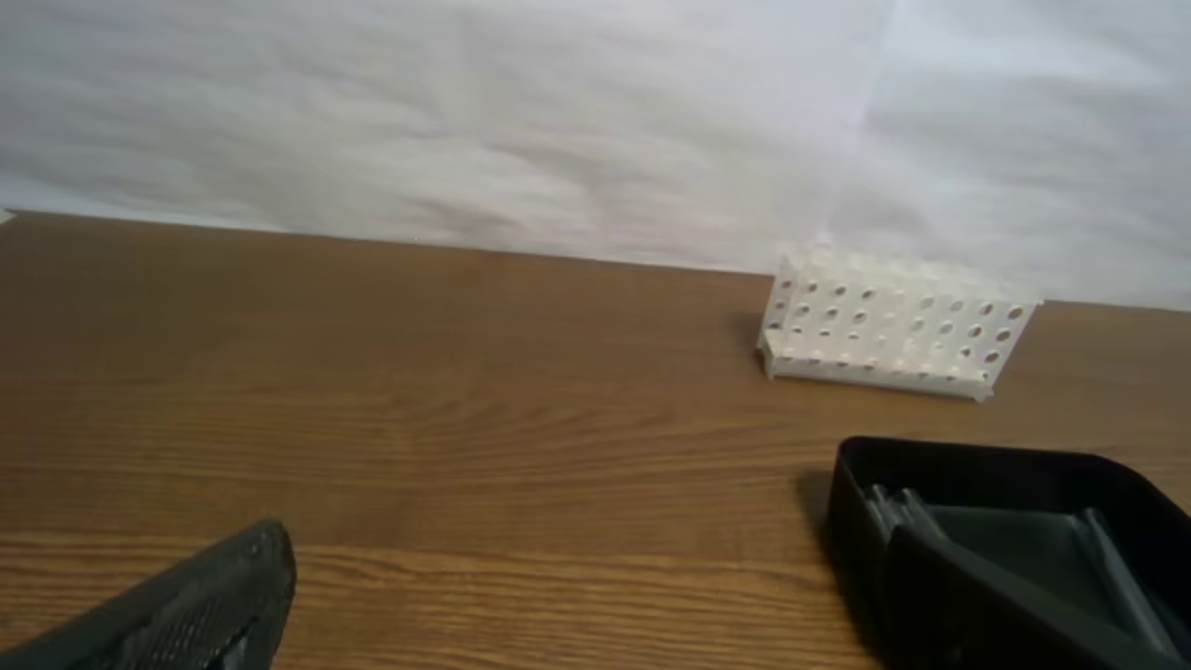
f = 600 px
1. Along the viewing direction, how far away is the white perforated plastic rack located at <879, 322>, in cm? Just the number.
47.1
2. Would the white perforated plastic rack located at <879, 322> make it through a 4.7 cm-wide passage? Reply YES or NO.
NO
